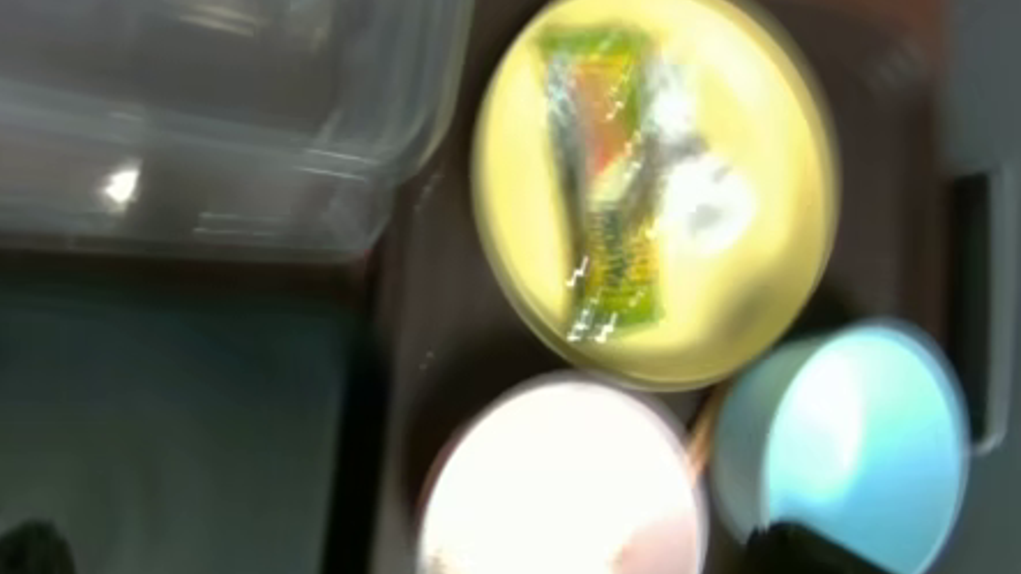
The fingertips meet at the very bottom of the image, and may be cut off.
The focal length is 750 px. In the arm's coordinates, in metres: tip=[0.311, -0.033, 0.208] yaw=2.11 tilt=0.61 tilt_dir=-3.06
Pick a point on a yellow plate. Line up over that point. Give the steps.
Yellow plate: at (736, 291)
Where the gripper would land: (245, 424)
Offset right in the picture ≈ 0.233 m
Offset up in the picture ≈ 0.061 m
Picture right, in the arm's axes = (cos(yaw), sin(yaw)) = (cos(2.11), sin(2.11)) = (-0.513, 0.858)
Picture up, in the arm's axes = (-sin(yaw), cos(yaw)) = (-0.858, -0.513)
Move = offset right × picture right + offset up × picture up = 0.233 × (-0.513, 0.858) + 0.061 × (-0.858, -0.513) = (-0.172, 0.169) m
New position = tip + move = (0.311, -0.033) + (-0.172, 0.169) = (0.139, 0.136) m
Length of the move = √((-0.172)² + 0.169²) = 0.241 m
Already lined up (within 0.02 m)? 0.241 ≥ 0.02, so no
